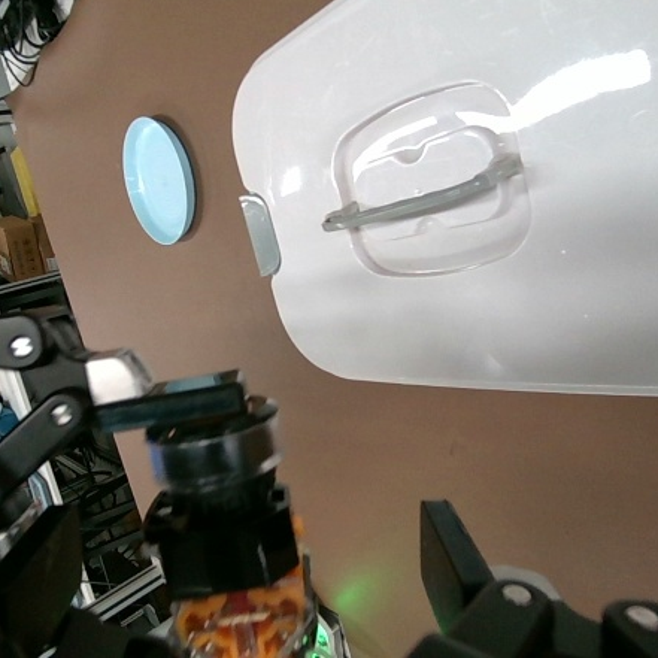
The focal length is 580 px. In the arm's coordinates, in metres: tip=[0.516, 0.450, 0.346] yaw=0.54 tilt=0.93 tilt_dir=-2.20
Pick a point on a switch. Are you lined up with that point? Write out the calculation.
Switch: pixel (227, 531)
Spot straight below the gripper: (580, 313)
Offset right in the picture: about -0.015 m
Offset up in the picture: about -0.020 m
Picture right, in the arm's axes = (cos(yaw), sin(yaw)) = (cos(0.54), sin(0.54)) = (0.858, 0.514)
Picture up, in the arm's axes = (-sin(yaw), cos(yaw)) = (-0.514, 0.858)
Move = offset right * picture right + offset up * picture up = -0.015 * (0.858, 0.514) + (-0.020) * (-0.514, 0.858) = (-0.003, -0.025) m
New position = tip + move = (0.516, 0.450) + (-0.003, -0.025) = (0.513, 0.425) m
Distance to move = sqrt((-0.003)^2 + (-0.025)^2) = 0.025 m
Lined up (within 0.02 m)? 0.025 >= 0.02, so no
